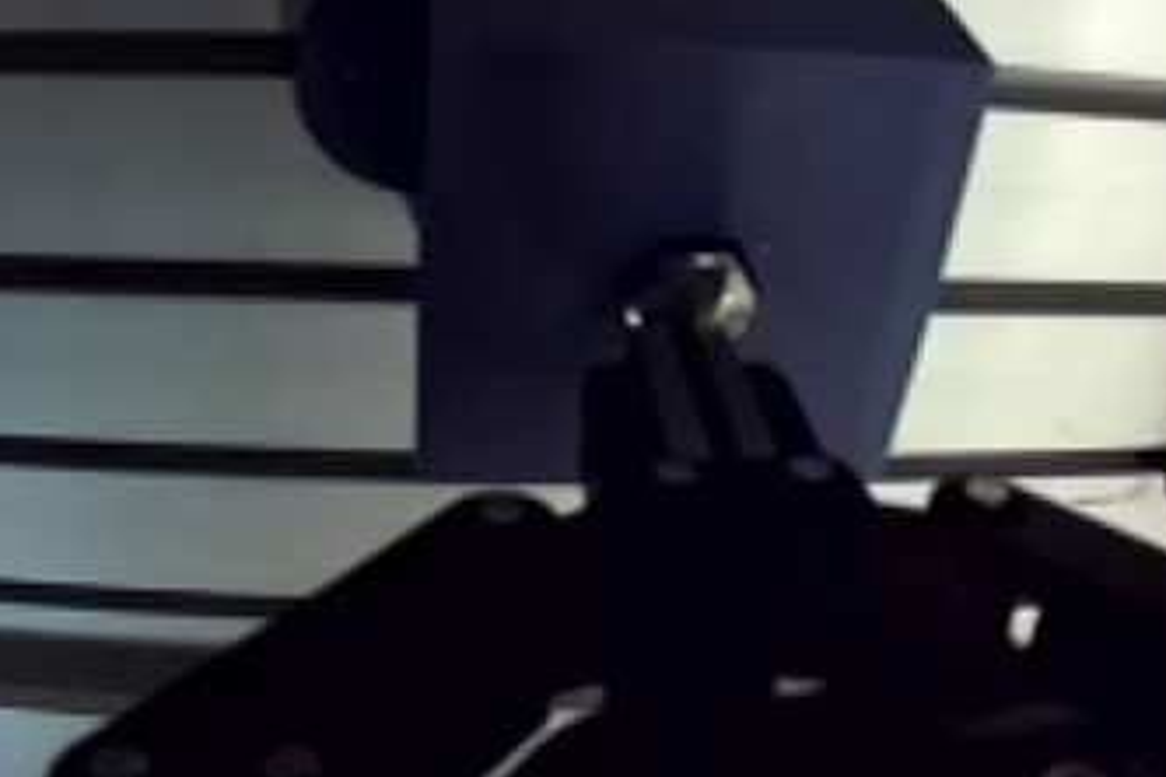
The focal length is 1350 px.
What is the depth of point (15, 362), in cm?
28.0
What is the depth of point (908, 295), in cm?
18.5
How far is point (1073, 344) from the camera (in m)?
0.280
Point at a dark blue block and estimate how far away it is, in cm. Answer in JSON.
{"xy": [705, 71], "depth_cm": 16.6}
